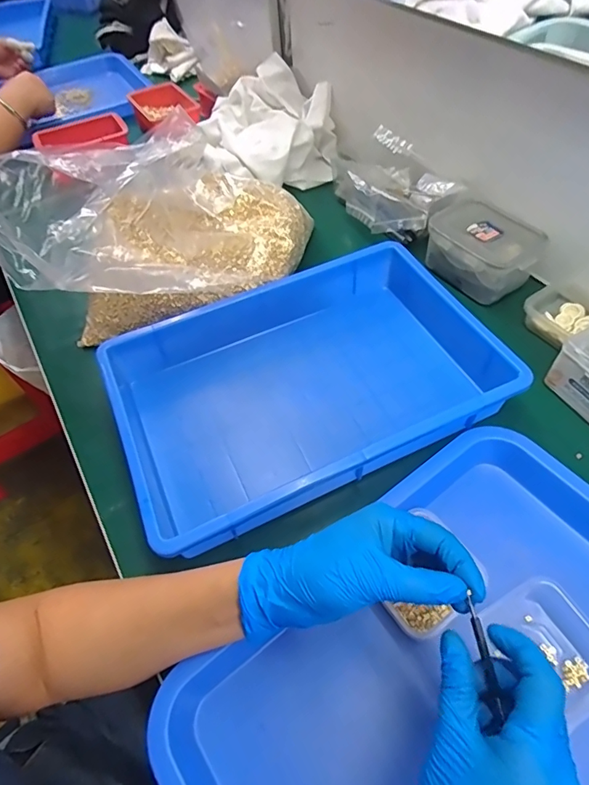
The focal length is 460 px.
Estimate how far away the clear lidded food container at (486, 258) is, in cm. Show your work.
Opposite edges: (428, 223), (529, 276)
Actual size ~ 14.2 cm
Size in the image = sqrt((529 - 428)**2 + (276 - 223)**2) = 114 px
Depth = focal length * actual size / size in the image = 460 * 14.2 / 114 = 57.3 cm
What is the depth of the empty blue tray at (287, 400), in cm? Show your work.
Opposite edges: (139, 511), (526, 367)
Actual size ~ 43.1 cm
Size in the image = sqrt((526 - 139)**2 + (511 - 367)**2) = 413 px
Depth = focal length * actual size / size in the image = 460 * 43.1 / 413 = 48.0 cm
